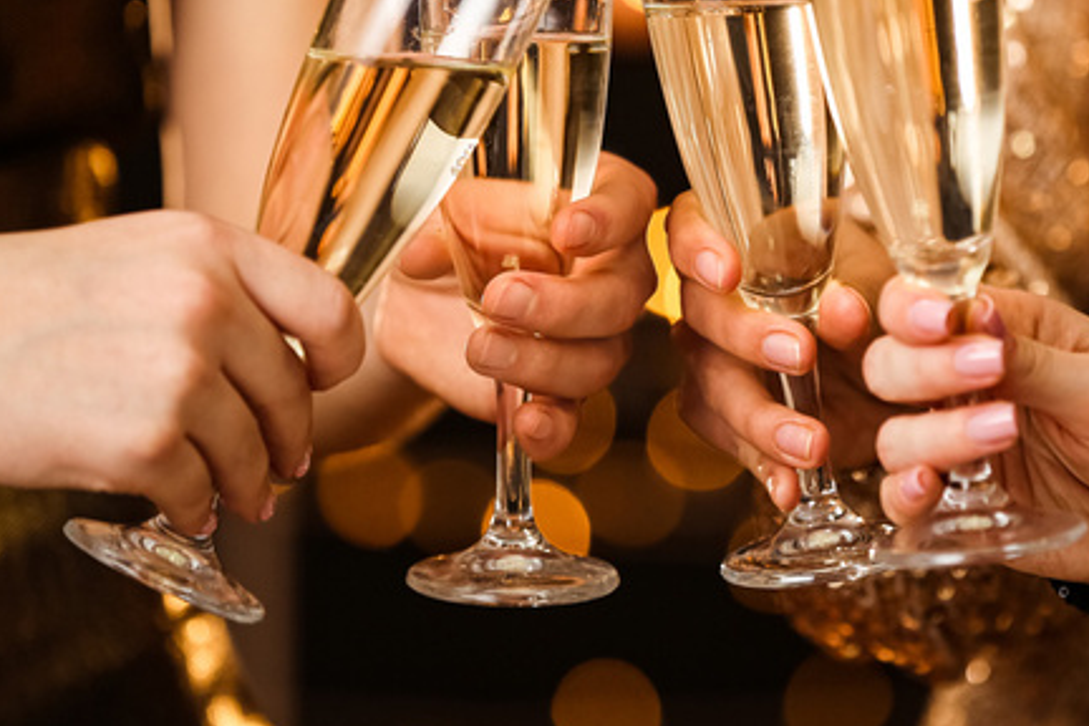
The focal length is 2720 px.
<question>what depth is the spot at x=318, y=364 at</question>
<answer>72.9 cm.</answer>
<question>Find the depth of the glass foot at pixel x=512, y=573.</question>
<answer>78.7 cm.</answer>
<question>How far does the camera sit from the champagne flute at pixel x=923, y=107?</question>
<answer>70.6 cm.</answer>
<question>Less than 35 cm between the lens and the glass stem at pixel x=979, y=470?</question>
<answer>No.</answer>
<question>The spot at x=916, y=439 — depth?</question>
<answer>72.1 cm.</answer>
